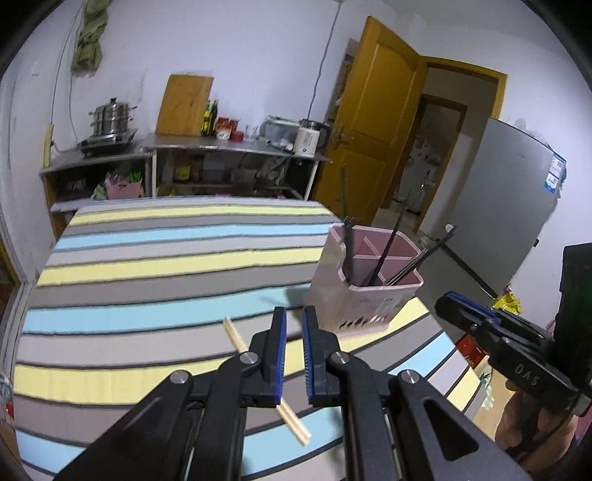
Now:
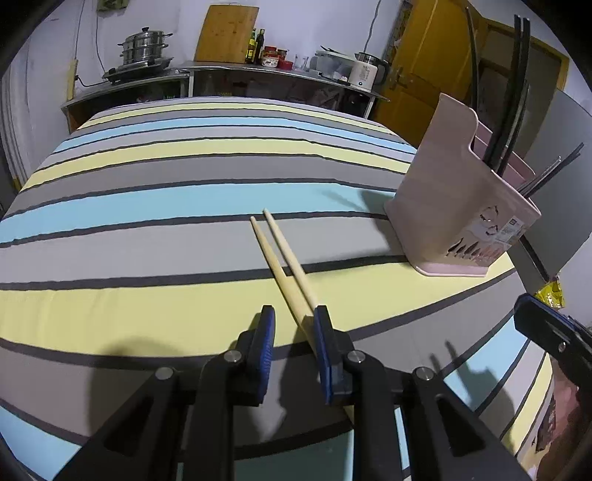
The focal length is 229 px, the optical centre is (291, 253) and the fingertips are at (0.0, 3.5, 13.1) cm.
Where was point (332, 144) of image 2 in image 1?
[269, 247]
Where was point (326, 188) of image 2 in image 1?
[261, 294]
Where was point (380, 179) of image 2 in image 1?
[302, 273]
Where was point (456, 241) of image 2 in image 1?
[343, 322]
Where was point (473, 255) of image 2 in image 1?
[365, 323]
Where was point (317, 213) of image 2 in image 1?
[255, 315]
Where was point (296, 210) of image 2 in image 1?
[242, 315]
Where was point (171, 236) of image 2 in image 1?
[155, 340]
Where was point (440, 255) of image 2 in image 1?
[334, 330]
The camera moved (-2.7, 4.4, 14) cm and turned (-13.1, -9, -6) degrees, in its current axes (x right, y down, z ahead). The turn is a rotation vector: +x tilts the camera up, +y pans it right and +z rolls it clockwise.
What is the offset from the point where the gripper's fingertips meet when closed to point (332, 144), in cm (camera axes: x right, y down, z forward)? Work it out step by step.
In image 1: (269, 247)
Lens distortion: too large to triangulate
Estimated depth ≈ 30.7 cm
Right of the camera ≈ 5.9 cm
Down from the camera ≈ -16.0 cm
From the fingertips = (right, down, depth) − fingertips = (5.9, -16.0, 30.7) − (0.0, 3.5, 13.1) = (5.9, -19.5, 17.6) cm
Between the fingers? no
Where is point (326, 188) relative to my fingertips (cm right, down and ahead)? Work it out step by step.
In image 1: (261, 294)
Lens distortion: small
With the camera's turn undone = (261, 294) rotated by (13.1, 9, 6) degrees = (296, 240)
Disparity in y = 240 − 188 = 52 px
Pixels from centre = 240 − 253 = -13 px
Depth = (focal length × move down − pixels from centre × move ahead) / disparity = (229 × 4.4 − (-13) × 14) / 52 = (1007.6 − (-182)) / 52 = 1189.6 / 52 = 22.9 cm
Right of the camera ≈ 3.6 cm
Down from the camera ≈ -6.7 cm
From the fingertips = (right, down, depth) − fingertips = (3.6, -6.7, 22.9) − (0.0, 3.5, 13.1) = (3.6, -10.2, 9.8) cm
Between the fingers? no
